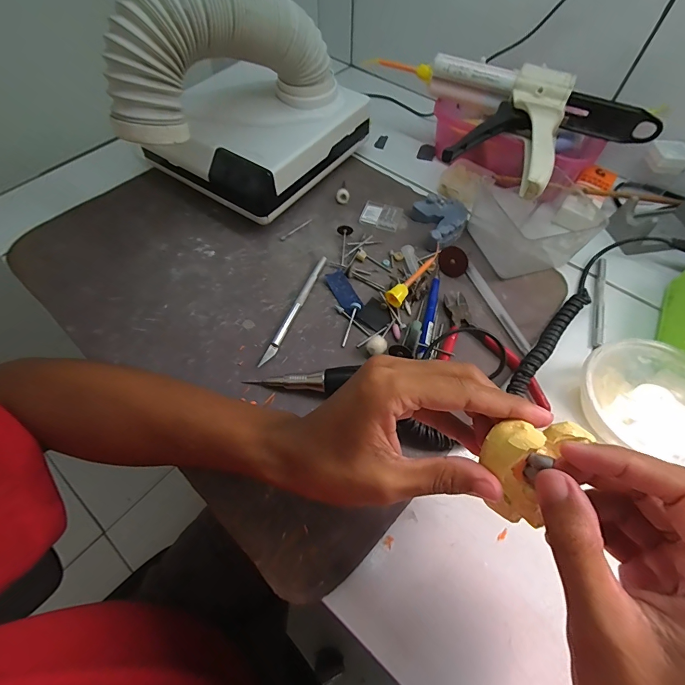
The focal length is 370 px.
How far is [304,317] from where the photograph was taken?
0.356m

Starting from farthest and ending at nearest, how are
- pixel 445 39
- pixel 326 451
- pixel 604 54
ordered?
pixel 445 39 > pixel 604 54 > pixel 326 451

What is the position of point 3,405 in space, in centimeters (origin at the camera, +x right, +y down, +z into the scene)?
(-24.0, 4.5, 25.9)

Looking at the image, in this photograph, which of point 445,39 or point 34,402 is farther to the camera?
point 445,39

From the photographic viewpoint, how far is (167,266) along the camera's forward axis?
38.1cm

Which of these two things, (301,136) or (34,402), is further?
(301,136)

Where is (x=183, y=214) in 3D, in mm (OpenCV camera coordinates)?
(-185, -149, 426)

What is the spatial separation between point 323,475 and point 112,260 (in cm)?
33.7

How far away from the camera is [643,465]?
15.0 cm

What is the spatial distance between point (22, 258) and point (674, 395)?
2.004ft

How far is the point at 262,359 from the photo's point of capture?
0.328 m

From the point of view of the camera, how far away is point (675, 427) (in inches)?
10.59

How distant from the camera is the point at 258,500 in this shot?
0.274 metres

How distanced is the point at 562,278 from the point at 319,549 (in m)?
0.351

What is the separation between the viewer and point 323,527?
26.8 centimetres

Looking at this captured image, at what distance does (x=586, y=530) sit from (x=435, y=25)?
2.299 feet

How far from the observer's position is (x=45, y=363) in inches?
10.77

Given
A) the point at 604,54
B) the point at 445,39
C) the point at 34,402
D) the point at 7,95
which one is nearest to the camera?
the point at 34,402

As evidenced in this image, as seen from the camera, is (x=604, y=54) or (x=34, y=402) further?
(x=604, y=54)

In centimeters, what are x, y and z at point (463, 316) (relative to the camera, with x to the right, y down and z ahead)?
(11.5, -2.5, 35.0)

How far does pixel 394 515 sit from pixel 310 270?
0.793ft

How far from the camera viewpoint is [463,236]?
411 mm

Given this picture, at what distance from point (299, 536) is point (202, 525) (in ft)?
1.143
